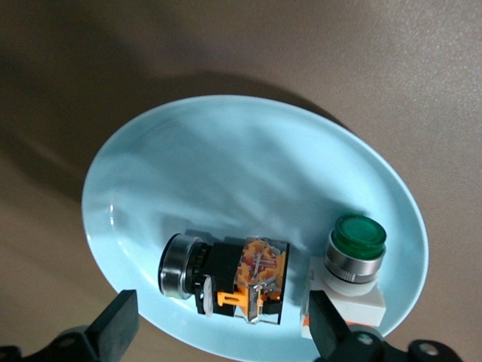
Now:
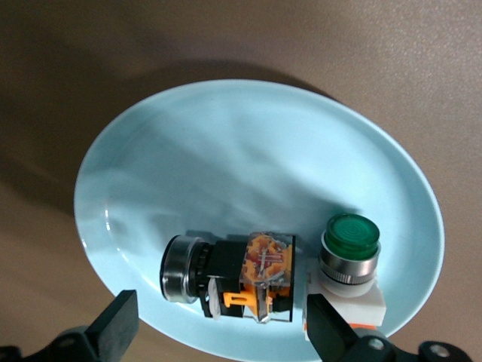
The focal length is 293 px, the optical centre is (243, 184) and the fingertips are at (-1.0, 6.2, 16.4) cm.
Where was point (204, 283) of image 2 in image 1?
[200, 281]
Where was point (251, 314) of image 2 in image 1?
[242, 314]
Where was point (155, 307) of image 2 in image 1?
[150, 300]
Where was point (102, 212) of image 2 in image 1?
[107, 207]
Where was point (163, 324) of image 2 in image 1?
[157, 317]
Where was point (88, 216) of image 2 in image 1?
[94, 209]
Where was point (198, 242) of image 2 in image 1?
[197, 242]
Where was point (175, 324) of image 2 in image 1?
[168, 318]
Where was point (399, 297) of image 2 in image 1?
[393, 299]
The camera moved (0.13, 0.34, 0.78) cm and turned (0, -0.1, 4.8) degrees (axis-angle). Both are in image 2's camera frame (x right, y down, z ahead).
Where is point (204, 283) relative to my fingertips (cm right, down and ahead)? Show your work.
Match in image 1: (200, 281)
Lens distortion: small
Without the rotation = (200, 281) rotated by (0, 0.1, -4.8) degrees = (209, 284)
Disparity in x = 209 - 204 = 5 px, too small to triangulate
Depth ≈ 13.9 cm
Right of the camera = (x - centre x) * depth / focal length = (204 - 243) * 13.9 / 293 = -1.9 cm
Down from the camera = (y - centre y) * depth / focal length = (283 - 184) * 13.9 / 293 = 4.7 cm
Offset = (right, down, depth) - fingertips = (-1.9, 4.7, 13.9) - (-1.0, 6.2, 16.4) = (-0.9, -1.5, -2.5) cm
Would closing now pinch that exact spot? maybe
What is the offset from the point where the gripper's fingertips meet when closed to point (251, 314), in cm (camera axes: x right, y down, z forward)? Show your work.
Match in image 1: (242, 314)
Lens distortion: small
Without the rotation = (242, 314) rotated by (0, 0.1, -4.8) degrees = (253, 314)
Disparity in x = 253 - 251 = 2 px, too small to triangulate
Depth ≈ 14.6 cm
Right of the camera = (x - centre x) * depth / focal length = (251 - 243) * 14.6 / 293 = 0.4 cm
Down from the camera = (y - centre y) * depth / focal length = (314 - 184) * 14.6 / 293 = 6.5 cm
Offset = (right, down, depth) - fingertips = (0.4, 6.5, 14.6) - (-1.0, 6.2, 16.4) = (1.4, 0.3, -1.8) cm
Would closing now pinch that exact spot? yes
